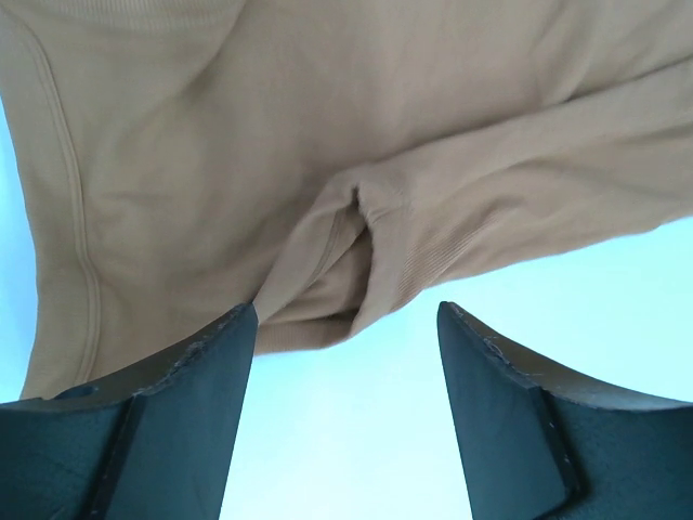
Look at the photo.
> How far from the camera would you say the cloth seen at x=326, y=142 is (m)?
The depth is 0.213 metres.
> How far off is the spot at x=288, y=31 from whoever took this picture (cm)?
It's 19.9 centimetres away.
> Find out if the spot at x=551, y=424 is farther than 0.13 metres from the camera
no
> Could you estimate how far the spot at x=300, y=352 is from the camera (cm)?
The depth is 22.8 centimetres.
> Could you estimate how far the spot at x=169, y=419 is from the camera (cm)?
I'd say 8.0 centimetres.
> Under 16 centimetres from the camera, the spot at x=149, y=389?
yes
